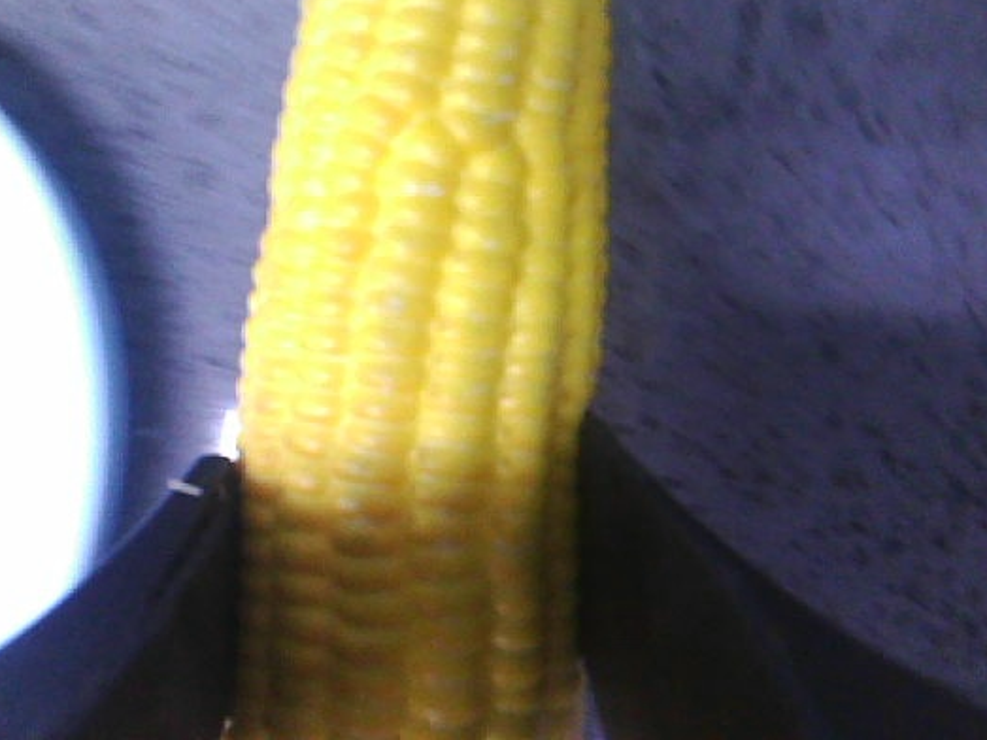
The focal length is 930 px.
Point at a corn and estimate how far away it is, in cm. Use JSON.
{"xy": [419, 367], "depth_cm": 10.0}
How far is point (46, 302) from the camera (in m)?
0.207
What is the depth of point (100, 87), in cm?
21.4
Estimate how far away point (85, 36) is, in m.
0.216
